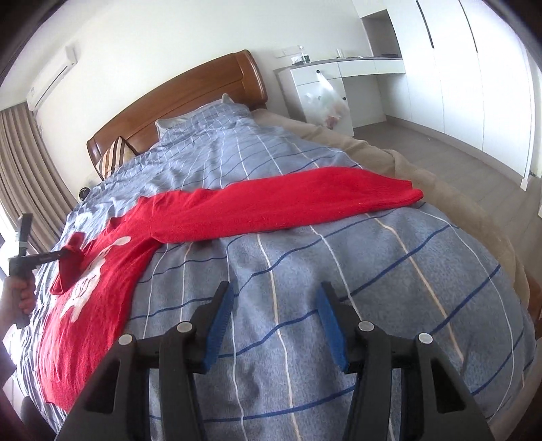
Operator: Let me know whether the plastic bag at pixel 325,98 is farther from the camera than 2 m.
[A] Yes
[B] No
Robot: B
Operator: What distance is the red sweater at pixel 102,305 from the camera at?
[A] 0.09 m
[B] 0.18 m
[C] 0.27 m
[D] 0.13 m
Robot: B
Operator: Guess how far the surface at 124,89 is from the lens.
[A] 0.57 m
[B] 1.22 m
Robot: B
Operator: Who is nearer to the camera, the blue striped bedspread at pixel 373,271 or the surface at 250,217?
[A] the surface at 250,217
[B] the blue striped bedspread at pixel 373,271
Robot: B
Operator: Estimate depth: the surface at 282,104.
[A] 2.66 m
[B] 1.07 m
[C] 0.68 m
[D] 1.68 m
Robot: D
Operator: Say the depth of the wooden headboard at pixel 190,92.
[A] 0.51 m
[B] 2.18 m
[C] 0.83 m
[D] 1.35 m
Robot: D
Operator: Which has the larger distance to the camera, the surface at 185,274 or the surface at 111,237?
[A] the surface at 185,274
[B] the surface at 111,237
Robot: B
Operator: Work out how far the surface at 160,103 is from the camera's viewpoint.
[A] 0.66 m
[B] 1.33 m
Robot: B
